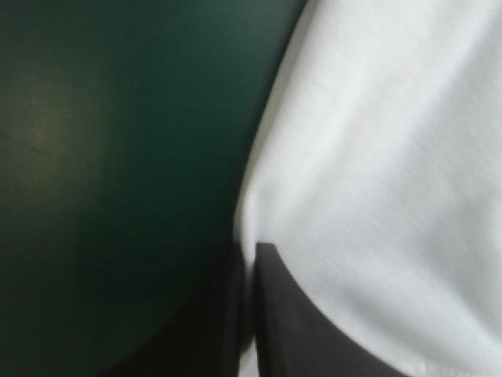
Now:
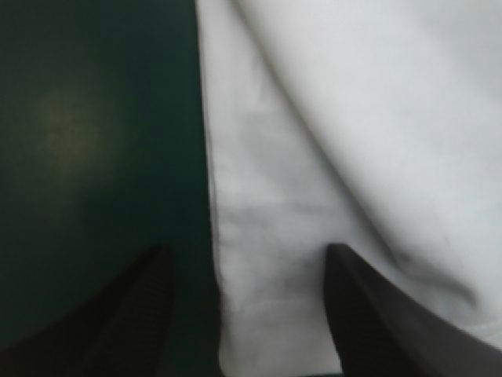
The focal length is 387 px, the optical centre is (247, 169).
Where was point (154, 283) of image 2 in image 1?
on the gripper
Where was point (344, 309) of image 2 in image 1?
on the gripper
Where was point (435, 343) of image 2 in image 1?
on the gripper
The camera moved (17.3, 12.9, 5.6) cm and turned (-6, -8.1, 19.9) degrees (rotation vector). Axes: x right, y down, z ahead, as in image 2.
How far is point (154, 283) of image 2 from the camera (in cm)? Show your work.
In image 1: it moves with the camera, so can't triangulate
Depth by eye ≈ 9.9 cm
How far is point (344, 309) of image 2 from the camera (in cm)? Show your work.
In image 1: it moves with the camera, so can't triangulate
Depth by eye ≈ 10.0 cm
